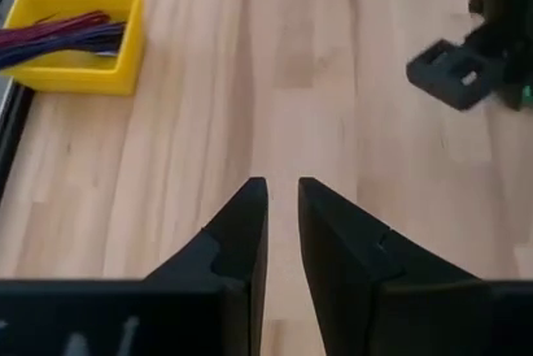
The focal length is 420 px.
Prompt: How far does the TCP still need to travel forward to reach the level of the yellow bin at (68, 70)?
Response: 33 centimetres

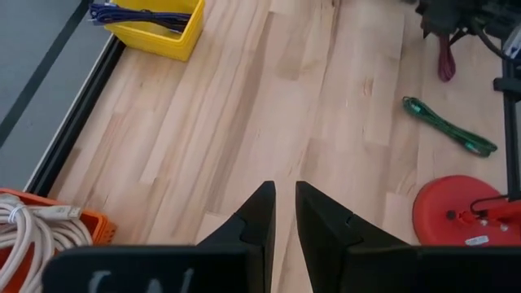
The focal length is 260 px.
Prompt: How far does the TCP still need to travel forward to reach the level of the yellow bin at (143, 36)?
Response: 38 centimetres

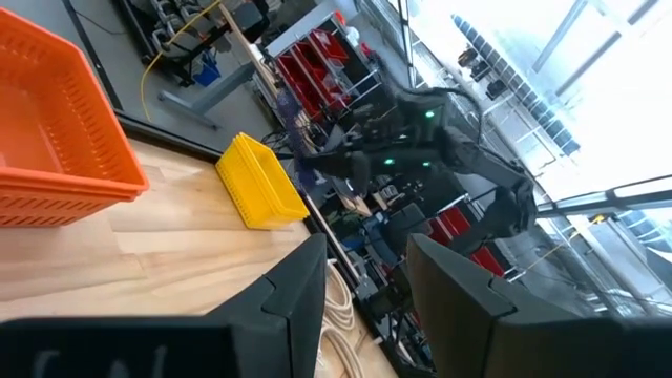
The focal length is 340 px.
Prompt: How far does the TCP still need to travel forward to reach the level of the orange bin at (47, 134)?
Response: 18 centimetres

